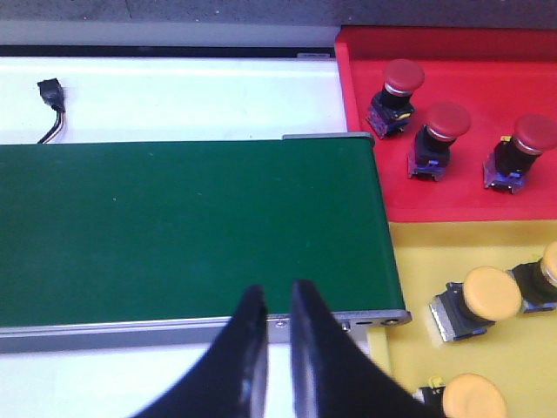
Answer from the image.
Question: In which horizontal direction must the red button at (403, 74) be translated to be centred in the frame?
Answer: Left

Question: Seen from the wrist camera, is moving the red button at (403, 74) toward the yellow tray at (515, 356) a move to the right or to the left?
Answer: Right

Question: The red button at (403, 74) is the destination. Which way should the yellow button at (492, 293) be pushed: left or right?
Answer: Left

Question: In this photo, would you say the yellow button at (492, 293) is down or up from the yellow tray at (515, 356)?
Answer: Up

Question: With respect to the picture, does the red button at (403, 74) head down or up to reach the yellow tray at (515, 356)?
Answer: Down

